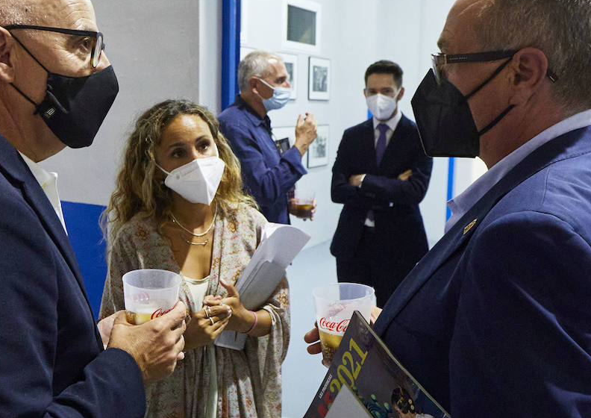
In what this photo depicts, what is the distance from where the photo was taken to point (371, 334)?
95cm

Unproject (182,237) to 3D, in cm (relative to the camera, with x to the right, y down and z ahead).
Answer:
(-36, 9, 217)

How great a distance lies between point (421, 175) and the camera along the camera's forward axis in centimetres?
413

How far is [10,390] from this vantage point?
943 millimetres

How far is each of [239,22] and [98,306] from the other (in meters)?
1.77

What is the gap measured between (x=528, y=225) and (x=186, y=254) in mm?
1485

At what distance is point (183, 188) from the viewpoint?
2.16 metres

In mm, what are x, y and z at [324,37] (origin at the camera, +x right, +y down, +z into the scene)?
(309, -1810, 7393)

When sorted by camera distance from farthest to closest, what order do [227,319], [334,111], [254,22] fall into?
[334,111] → [254,22] → [227,319]

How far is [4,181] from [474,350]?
2.43ft

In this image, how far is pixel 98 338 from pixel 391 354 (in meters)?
0.59

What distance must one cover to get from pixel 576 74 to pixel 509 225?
13.8 inches

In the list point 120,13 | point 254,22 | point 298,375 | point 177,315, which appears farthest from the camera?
point 254,22

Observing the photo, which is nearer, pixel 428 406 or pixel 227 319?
pixel 428 406

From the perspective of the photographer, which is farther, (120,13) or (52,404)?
(120,13)

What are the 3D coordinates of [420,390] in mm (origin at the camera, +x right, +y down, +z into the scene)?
(166, 242, 900)

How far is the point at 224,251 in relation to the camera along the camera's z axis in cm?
214

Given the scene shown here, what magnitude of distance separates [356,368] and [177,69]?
278 centimetres

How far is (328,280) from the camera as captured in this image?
6.52m

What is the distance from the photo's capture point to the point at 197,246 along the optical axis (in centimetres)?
217

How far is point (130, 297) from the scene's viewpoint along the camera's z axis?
1.50 m

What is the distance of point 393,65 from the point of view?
4.31 m

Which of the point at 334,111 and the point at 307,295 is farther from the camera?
the point at 334,111
